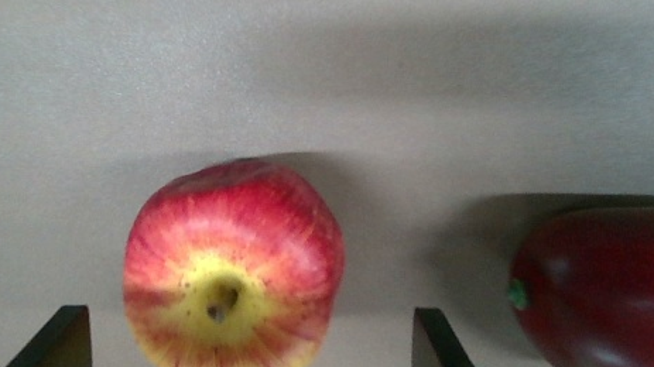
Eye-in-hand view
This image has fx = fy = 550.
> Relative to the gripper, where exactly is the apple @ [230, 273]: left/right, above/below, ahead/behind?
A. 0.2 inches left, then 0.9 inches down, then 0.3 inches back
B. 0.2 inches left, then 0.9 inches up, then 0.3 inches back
B
